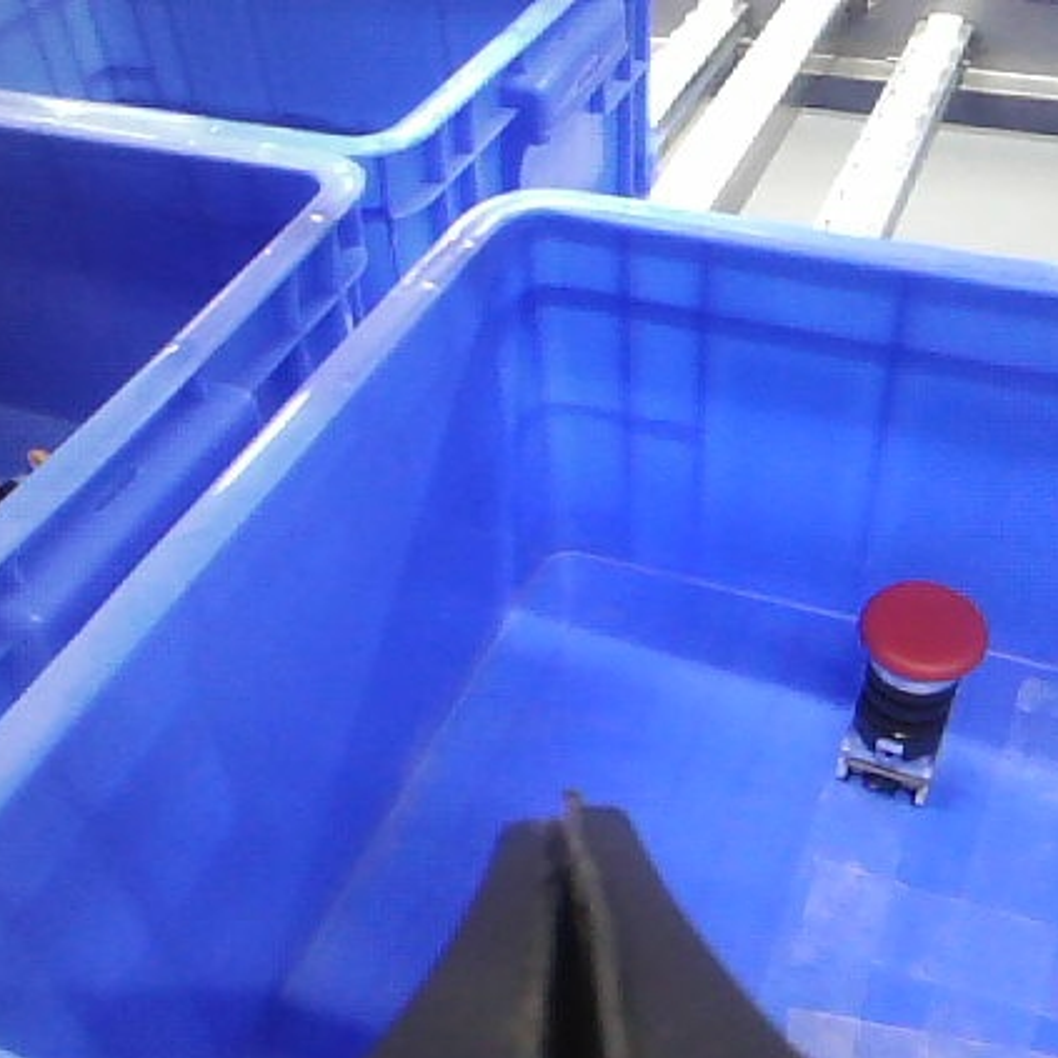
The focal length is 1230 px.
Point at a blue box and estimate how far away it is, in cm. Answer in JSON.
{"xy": [463, 101], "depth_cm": 48.9}
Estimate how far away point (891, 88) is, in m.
0.866
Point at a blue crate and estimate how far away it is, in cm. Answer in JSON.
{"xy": [564, 536], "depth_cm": 51.5}
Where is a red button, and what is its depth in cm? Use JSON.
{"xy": [926, 631], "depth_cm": 38.3}
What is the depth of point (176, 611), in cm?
29.4
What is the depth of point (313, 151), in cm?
44.7
